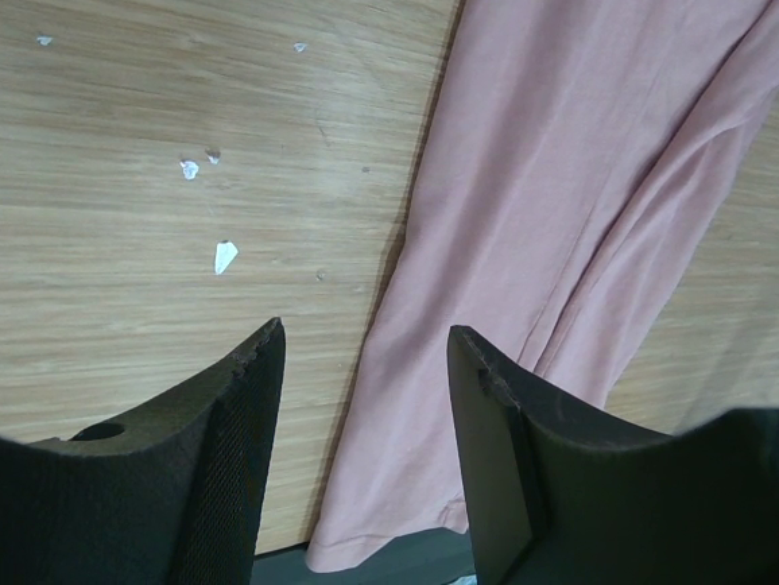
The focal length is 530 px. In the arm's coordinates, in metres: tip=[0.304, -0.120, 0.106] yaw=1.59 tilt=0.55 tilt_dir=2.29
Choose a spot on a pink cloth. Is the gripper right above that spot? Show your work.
Pink cloth: at (620, 65)
Spot straight below the gripper: (276, 204)
Error right in the picture ≈ 0.172 m
Error up in the picture ≈ 0.046 m
Picture right, in the arm's axes = (cos(yaw), sin(yaw)) = (cos(1.59), sin(1.59)) = (-0.019, 1.000)
Picture up, in the arm's axes = (-sin(yaw), cos(yaw)) = (-1.000, -0.019)
Move = error right · picture right + error up · picture up = 0.172 · (-0.019, 1.000) + 0.046 · (-1.000, -0.019) = (-0.049, 0.171) m
Target = tip + move = (0.304, -0.120) + (-0.049, 0.171) = (0.255, 0.051) m
Distance to move = √((-0.049)² + 0.171²) = 0.178 m
Lined up (within 0.02 m)? 0.178 ≥ 0.02, so no
